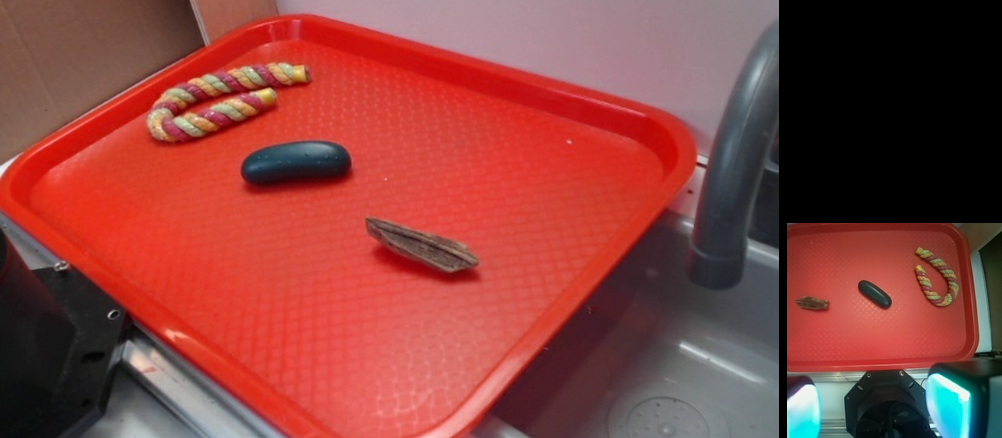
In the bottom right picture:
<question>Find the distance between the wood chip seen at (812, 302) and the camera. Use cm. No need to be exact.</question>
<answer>around 28 cm</answer>
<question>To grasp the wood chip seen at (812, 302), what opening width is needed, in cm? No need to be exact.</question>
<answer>around 2 cm</answer>
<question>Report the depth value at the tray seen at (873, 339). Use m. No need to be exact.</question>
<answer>around 0.29 m</answer>
